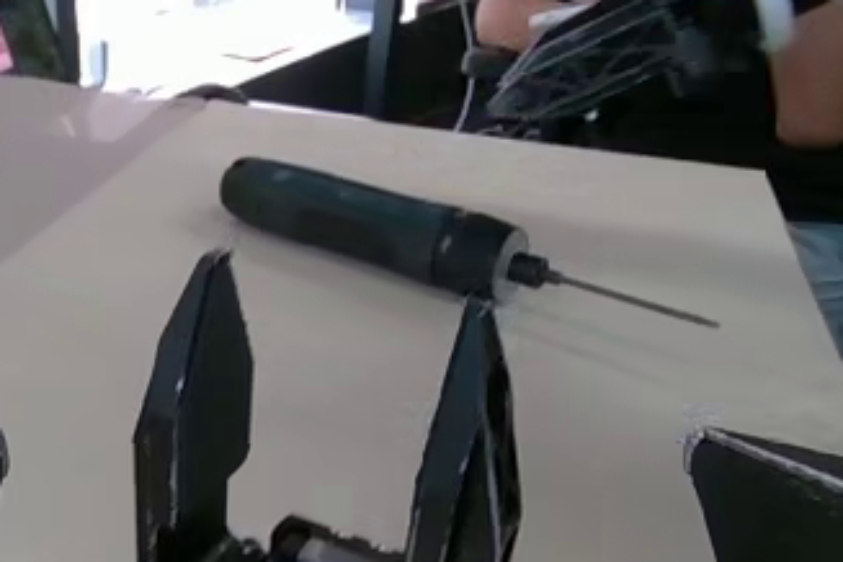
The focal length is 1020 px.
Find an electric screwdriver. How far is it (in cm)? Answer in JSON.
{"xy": [439, 246], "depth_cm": 48.4}
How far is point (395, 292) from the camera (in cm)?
49.3
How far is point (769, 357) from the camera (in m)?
0.450
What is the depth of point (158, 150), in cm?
67.1
